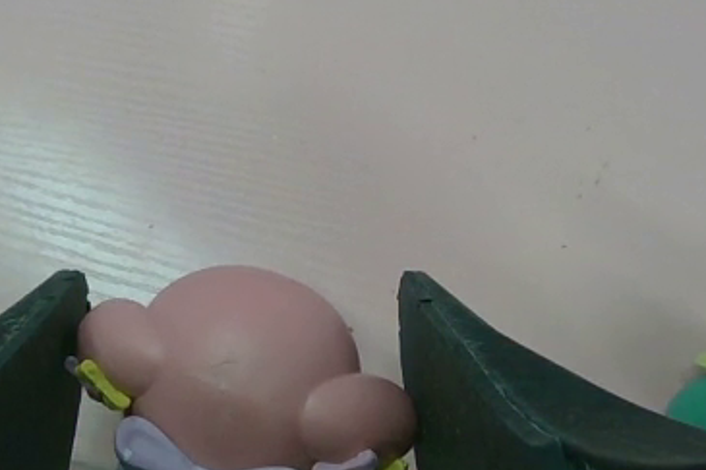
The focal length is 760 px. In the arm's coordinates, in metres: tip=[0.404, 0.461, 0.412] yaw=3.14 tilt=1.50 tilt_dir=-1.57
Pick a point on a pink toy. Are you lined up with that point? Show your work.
Pink toy: pixel (233, 370)
Where the gripper would land if lowered straight down: (244, 290)
Error right in the picture ≈ -0.001 m
Error up in the picture ≈ -0.025 m
Picture right, in the arm's axes = (cos(yaw), sin(yaw)) = (cos(3.14), sin(3.14)) = (-1.000, 0.002)
Picture up, in the arm's axes = (-sin(yaw), cos(yaw)) = (-0.002, -1.000)
Move = error right * picture right + error up * picture up = -0.001 * (-1.000, 0.002) + (-0.025) * (-0.002, -1.000) = (0.001, 0.025) m
Target = tip + move = (0.404, 0.461) + (0.001, 0.025) = (0.405, 0.486) m
Length of the move = sqrt(0.001^2 + 0.025^2) = 0.025 m
Lined up (within 0.02 m)? 0.025 >= 0.02, so no
